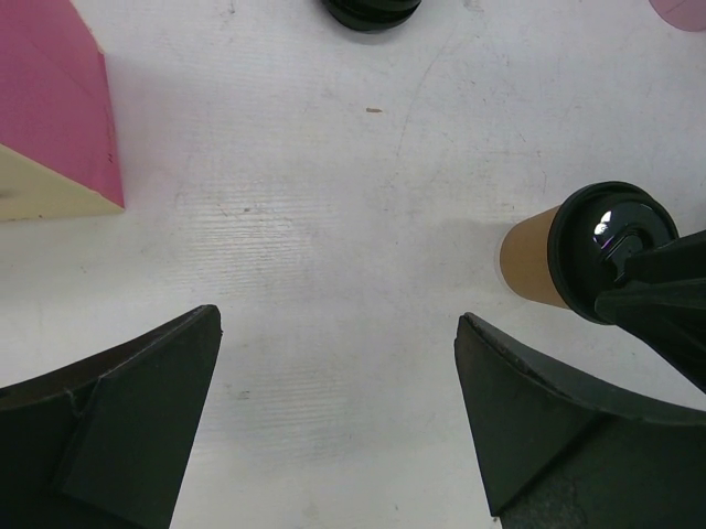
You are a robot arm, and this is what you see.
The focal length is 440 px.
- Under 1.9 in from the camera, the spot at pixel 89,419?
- no
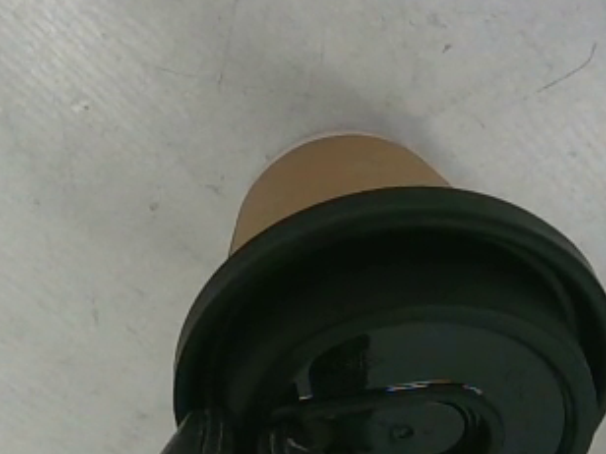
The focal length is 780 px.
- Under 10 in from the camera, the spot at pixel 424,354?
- yes
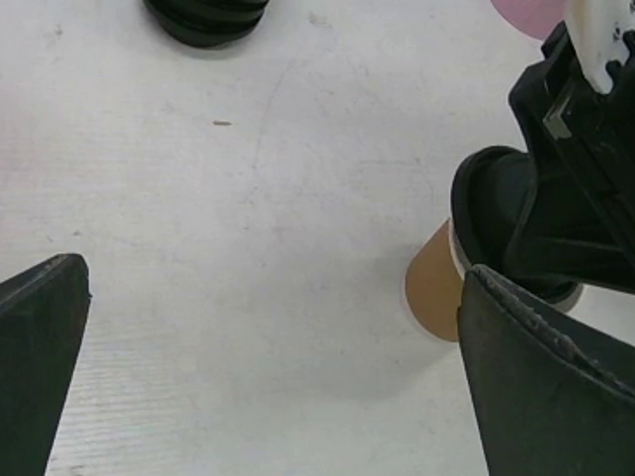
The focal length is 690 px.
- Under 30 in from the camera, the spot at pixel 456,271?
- yes
